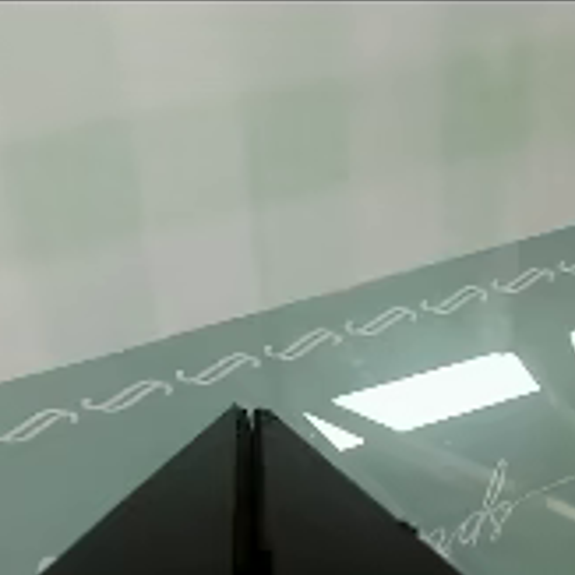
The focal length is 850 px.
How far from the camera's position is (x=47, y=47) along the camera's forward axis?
9.97 inches

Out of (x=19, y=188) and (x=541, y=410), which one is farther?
(x=541, y=410)

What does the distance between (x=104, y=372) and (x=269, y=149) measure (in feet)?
0.318

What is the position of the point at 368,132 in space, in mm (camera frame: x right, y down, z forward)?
(29, -56, 309)

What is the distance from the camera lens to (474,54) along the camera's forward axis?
0.317 metres

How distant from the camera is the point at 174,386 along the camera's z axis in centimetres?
31.0

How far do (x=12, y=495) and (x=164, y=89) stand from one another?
15.1cm

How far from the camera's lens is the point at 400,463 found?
37.1 centimetres

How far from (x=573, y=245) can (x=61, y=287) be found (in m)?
0.219

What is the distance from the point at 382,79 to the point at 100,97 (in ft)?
0.333

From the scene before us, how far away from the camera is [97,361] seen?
0.294m

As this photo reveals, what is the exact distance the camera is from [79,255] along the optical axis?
27.8 centimetres

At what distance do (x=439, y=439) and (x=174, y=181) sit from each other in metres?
0.173

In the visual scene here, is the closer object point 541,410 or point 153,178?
point 153,178

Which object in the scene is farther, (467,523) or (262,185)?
(467,523)

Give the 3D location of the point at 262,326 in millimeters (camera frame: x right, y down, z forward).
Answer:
(-9, 15, 318)

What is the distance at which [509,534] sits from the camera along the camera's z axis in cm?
41.6

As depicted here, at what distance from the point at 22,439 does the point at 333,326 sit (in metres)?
0.123

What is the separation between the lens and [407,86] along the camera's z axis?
1.015ft

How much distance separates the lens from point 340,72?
29.6cm

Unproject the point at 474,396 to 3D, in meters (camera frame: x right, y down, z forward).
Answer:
(0.083, 0.048, 0.376)
